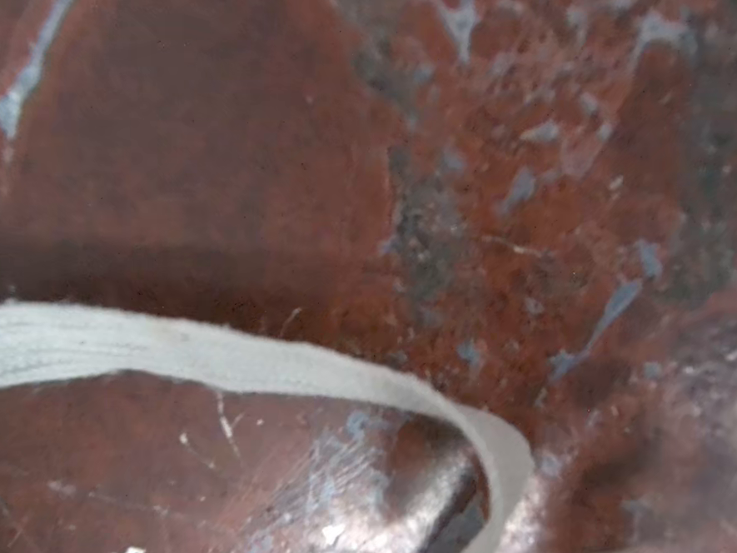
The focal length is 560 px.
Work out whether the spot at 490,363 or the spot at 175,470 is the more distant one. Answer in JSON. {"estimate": "spot at 175,470"}
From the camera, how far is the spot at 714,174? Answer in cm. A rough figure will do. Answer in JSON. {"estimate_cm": 8}
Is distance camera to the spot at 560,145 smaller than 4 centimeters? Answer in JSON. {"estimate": false}
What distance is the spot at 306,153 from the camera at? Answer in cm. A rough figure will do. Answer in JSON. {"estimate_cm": 9}
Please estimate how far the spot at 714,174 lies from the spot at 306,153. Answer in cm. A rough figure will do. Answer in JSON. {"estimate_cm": 6}
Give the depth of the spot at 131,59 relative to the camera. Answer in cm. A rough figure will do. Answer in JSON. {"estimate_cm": 10}
